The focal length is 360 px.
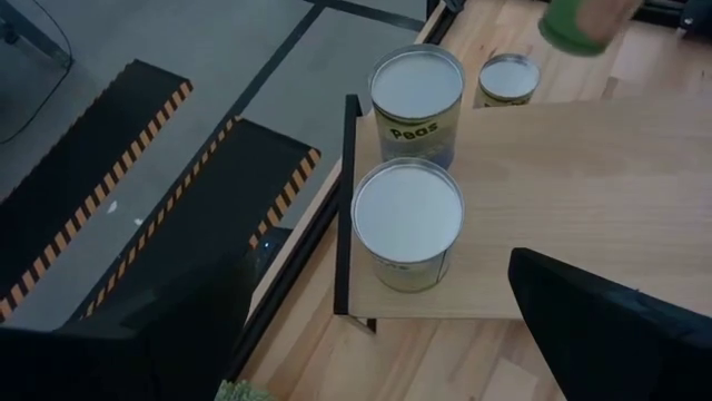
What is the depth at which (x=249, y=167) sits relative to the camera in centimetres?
157.2

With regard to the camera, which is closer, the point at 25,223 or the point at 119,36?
the point at 25,223

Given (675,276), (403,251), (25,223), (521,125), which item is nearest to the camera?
(403,251)

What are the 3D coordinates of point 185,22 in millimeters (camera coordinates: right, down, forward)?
(-1004, -1048, 2068)

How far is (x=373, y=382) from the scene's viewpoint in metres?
0.401

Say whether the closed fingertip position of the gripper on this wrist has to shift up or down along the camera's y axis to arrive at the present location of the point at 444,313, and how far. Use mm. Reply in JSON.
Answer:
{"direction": "down", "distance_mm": 66}

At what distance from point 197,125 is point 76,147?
64.4 centimetres

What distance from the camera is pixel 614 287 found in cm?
7.8

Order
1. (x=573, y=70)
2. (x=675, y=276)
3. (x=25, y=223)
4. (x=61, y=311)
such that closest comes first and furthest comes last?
(x=675, y=276) < (x=573, y=70) < (x=61, y=311) < (x=25, y=223)

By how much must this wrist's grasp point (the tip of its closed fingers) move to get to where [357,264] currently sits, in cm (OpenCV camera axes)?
(-1.1, 3.2, 19.6)

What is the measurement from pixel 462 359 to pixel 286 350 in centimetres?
20.4

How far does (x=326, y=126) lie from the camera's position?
1.609 meters

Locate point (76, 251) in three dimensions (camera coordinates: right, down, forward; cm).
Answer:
(-121.3, 20.4, 153.1)

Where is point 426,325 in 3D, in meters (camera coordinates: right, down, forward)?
(0.079, 0.141, 0.416)

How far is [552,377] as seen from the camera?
1.229 feet

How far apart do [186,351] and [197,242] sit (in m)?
1.525

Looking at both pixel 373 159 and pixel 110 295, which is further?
pixel 110 295

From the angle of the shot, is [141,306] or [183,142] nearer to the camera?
[141,306]

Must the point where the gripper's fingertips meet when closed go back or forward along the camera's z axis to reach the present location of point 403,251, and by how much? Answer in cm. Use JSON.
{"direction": "forward", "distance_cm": 9.8}

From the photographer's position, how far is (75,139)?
1.805 meters

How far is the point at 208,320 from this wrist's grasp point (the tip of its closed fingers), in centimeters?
5.4

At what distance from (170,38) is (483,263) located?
2318 millimetres

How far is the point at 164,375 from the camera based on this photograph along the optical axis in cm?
6.2

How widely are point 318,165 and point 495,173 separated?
4.103 feet

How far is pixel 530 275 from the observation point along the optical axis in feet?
0.320

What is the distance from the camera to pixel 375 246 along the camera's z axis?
212 mm

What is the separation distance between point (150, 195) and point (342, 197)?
1.583 meters
